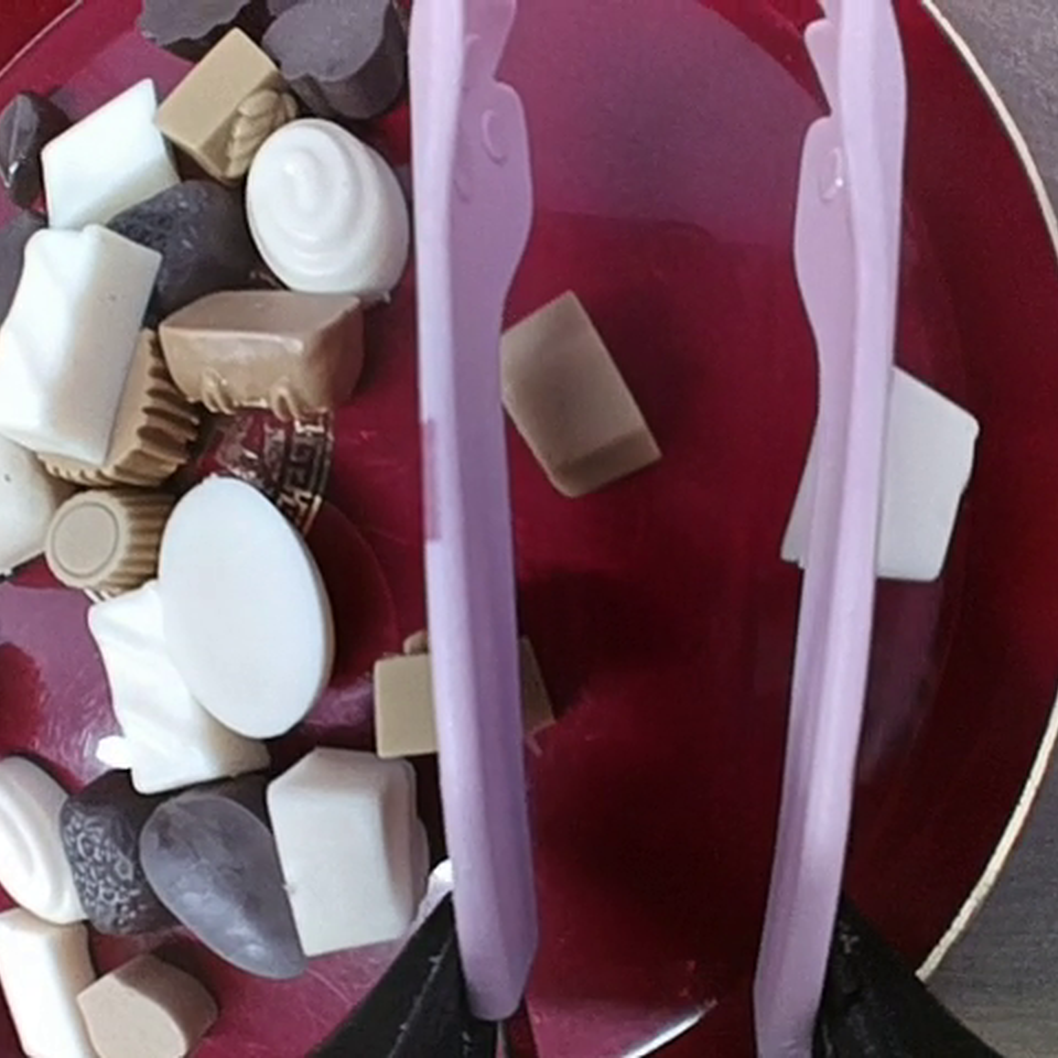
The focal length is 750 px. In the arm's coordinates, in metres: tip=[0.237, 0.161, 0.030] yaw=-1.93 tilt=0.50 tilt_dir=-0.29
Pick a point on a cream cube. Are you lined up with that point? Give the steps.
Cream cube: at (344, 821)
Spot straight below the gripper: (649, 869)
Gap right in the image ≈ -0.040 m
Gap up in the image ≈ 0.015 m
Image right, in the arm's axes = (cos(yaw), sin(yaw)) = (cos(-1.93), sin(-1.93)) = (-0.352, -0.936)
Image up, in the arm's axes = (-sin(yaw), cos(yaw)) = (0.936, -0.352)
Move = gap right × image right + gap up × image up = -0.040 × (-0.352, -0.936) + 0.015 × (0.936, -0.352) = (0.028, 0.032) m
Goal = tip + move = (0.237, 0.161) + (0.028, 0.032) = (0.265, 0.193) m
Distance to move = √(0.028² + 0.032²) = 0.043 m
Lined up (within 0.02 m)? 0.043 ≥ 0.02, so no
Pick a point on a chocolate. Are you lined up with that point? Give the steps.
Chocolate: at (212, 869)
Spot straight below the gripper: (649, 869)
Gap right in the image ≈ -0.064 m
Gap up in the image ≈ 0.004 m
Image right, in the arm's axes = (cos(yaw), sin(yaw)) = (cos(-1.93), sin(-1.93)) = (-0.352, -0.936)
Image up, in the arm's axes = (-sin(yaw), cos(yaw)) = (0.936, -0.352)
Move = gap right × image right + gap up × image up = -0.064 × (-0.352, -0.936) + 0.004 × (0.936, -0.352) = (0.026, 0.058) m
Goal = tip + move = (0.237, 0.161) + (0.026, 0.058) = (0.263, 0.219) m
Distance to move = √(0.026² + 0.058²) = 0.064 m
Lined up (within 0.02 m)? 0.064 ≥ 0.02, so no
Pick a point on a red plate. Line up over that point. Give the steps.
Red plate: at (673, 109)
Spot straight below the gripper: (649, 869)
Gap right in the image ≈ 0.006 m
Gap up in the image ≈ 0.131 m
Image right, in the arm's axes = (cos(yaw), sin(yaw)) = (cos(-1.93), sin(-1.93)) = (-0.352, -0.936)
Image up, in the arm's axes = (-sin(yaw), cos(yaw)) = (0.936, -0.352)
Move = gap right × image right + gap up × image up = 0.006 × (-0.352, -0.936) + 0.131 × (0.936, -0.352) = (0.121, -0.052) m
Goal = tip + move = (0.237, 0.161) + (0.121, -0.052) = (0.358, 0.109) m
Distance to move = √(0.121² + (-0.052)²) = 0.132 m
Lined up before the move (within 0.02 m)? 0.132 ≥ 0.02, so no
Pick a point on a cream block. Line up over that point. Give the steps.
Cream block: at (173, 748)
Spot straight below the gripper: (649, 869)
Gap right in the image ≈ -0.075 m
Gap up in the image ≈ 0.021 m
Image right, in the arm's axes = (cos(yaw), sin(yaw)) = (cos(-1.93), sin(-1.93)) = (-0.352, -0.936)
Image up, in the arm's axes = (-sin(yaw), cos(yaw)) = (0.936, -0.352)
Move = gap right × image right + gap up × image up = -0.075 × (-0.352, -0.936) + 0.021 × (0.936, -0.352) = (0.046, 0.063) m
Goal = tip + move = (0.237, 0.161) + (0.046, 0.063) = (0.283, 0.224) m
Distance to move = √(0.046² + 0.063²) = 0.078 m
Lined up before the move (within 0.02 m)? 0.078 ≥ 0.02, so no
